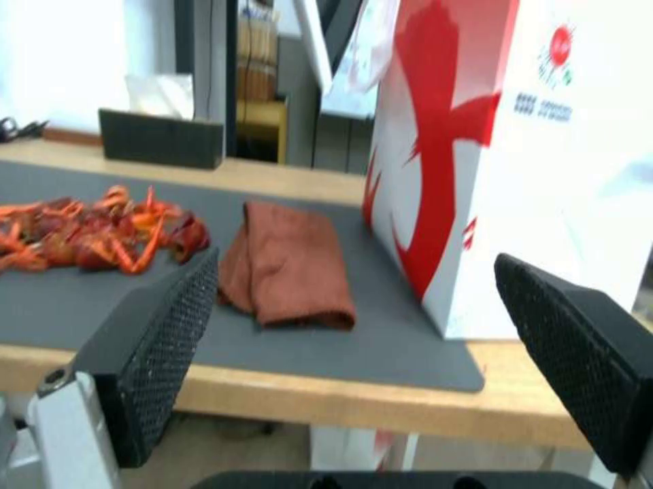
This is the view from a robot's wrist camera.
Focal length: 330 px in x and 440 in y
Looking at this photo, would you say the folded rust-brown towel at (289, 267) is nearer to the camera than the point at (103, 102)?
Yes.
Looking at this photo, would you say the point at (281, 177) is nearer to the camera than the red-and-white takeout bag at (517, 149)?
No.
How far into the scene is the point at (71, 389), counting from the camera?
Roughly 6.5 cm.
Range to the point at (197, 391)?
It's about 22.3 cm away.
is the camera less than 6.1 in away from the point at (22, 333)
No.
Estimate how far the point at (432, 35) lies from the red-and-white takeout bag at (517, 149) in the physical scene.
I get 12.1 cm.
